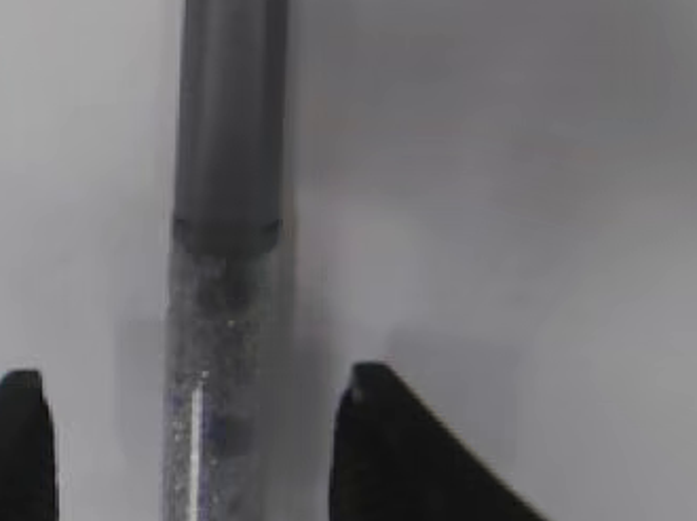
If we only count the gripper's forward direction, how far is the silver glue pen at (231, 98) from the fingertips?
1.1 cm
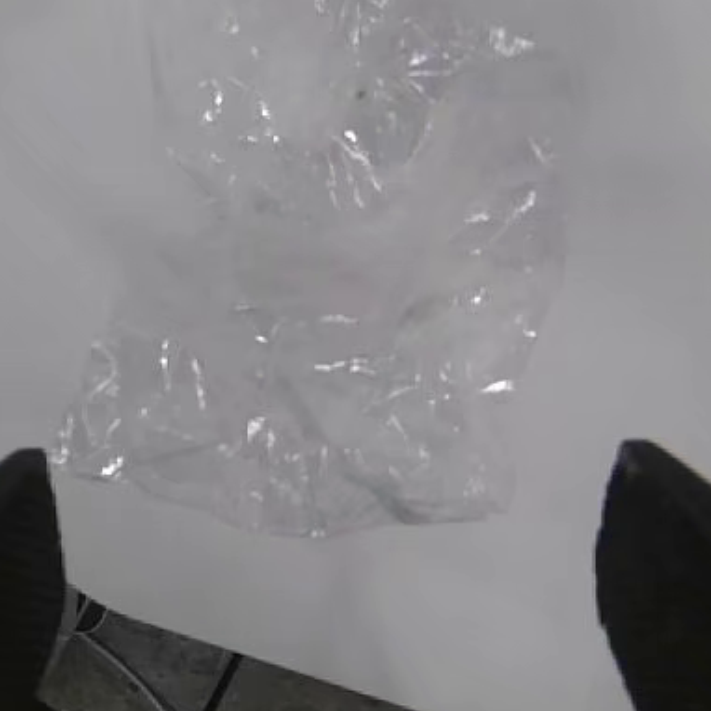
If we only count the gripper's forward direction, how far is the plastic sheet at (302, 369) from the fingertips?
9.6 cm
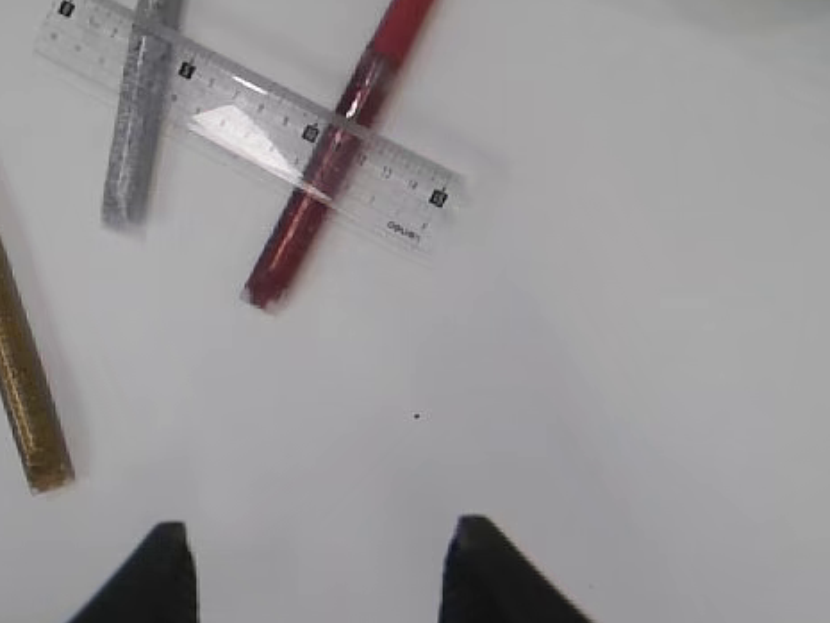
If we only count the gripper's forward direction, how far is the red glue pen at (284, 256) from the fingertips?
19.6 cm
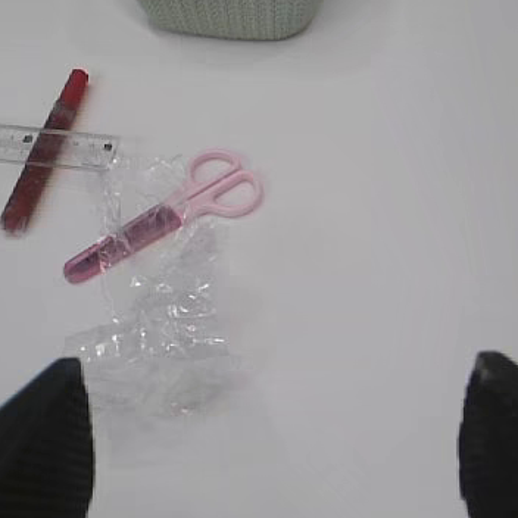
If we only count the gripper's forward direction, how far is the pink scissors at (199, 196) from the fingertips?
29.3 cm
